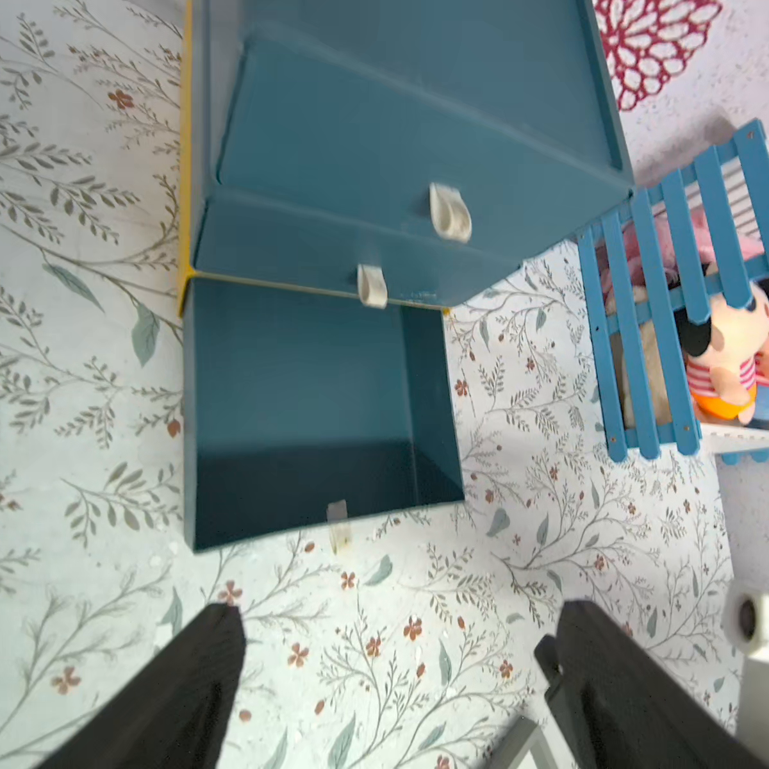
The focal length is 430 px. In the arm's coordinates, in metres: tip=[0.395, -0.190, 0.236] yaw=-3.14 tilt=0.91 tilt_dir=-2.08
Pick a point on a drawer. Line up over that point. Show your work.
Drawer: pixel (320, 418)
Where the gripper would land: (225, 553)
Offset right in the image ≈ 0.057 m
Offset up in the image ≈ 0.089 m
Image right, in the arm's axes = (cos(yaw), sin(yaw)) = (cos(-3.14), sin(-3.14)) = (-1.000, -0.002)
Image up, in the arm's axes = (-sin(yaw), cos(yaw)) = (0.002, -1.000)
Move = offset right × image right + offset up × image up = 0.057 × (-1.000, -0.002) + 0.089 × (0.002, -1.000) = (-0.057, -0.089) m
New position = tip + move = (0.395, -0.190) + (-0.057, -0.089) = (0.338, -0.279) m
Length of the move = √((-0.057)² + (-0.089)²) = 0.106 m
Lined up to begin with (within 0.02 m)? 0.106 ≥ 0.02, so no
